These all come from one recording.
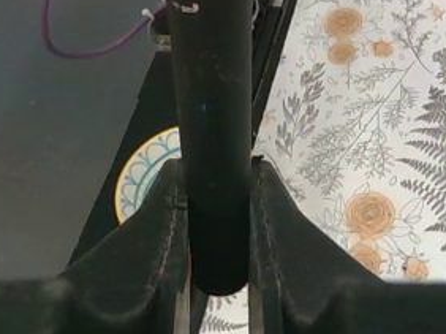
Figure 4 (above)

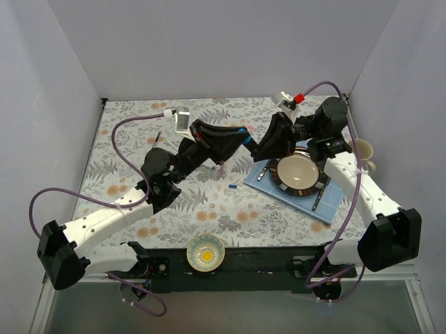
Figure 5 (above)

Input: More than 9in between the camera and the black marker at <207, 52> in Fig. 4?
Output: no
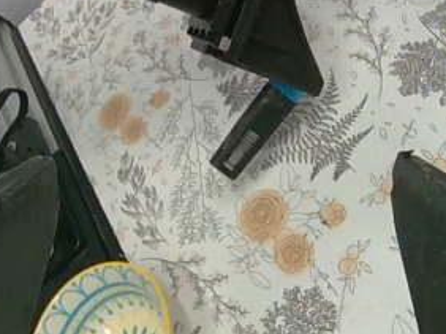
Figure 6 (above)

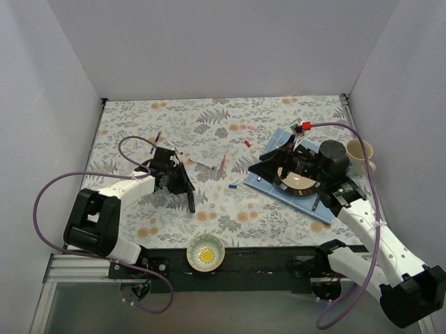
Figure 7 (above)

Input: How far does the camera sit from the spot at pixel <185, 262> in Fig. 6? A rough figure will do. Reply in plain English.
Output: The camera depth at the spot at pixel <185, 262> in Fig. 6 is 19in.
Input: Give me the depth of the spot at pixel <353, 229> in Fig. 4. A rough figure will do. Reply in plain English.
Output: Seen from the camera, the spot at pixel <353, 229> in Fig. 4 lies at a depth of 20in.
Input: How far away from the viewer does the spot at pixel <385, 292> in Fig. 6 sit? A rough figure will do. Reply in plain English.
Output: Along the camera's viewing axis, the spot at pixel <385, 292> in Fig. 6 is 16in out.
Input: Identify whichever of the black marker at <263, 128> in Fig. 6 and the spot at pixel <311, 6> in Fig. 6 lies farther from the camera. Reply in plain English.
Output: Between the black marker at <263, 128> in Fig. 6 and the spot at pixel <311, 6> in Fig. 6, the greater distance from the camera belongs to the spot at pixel <311, 6> in Fig. 6.
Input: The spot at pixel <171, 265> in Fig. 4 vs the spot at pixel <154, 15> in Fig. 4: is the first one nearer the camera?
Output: yes
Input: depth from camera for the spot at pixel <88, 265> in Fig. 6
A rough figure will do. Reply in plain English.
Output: From the look of it, the spot at pixel <88, 265> in Fig. 6 is 21in from the camera.
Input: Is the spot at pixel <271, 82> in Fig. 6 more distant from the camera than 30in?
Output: no
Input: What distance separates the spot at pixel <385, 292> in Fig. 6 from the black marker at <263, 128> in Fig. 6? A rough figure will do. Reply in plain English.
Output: The spot at pixel <385, 292> in Fig. 6 and the black marker at <263, 128> in Fig. 6 sit about 6in from each other.
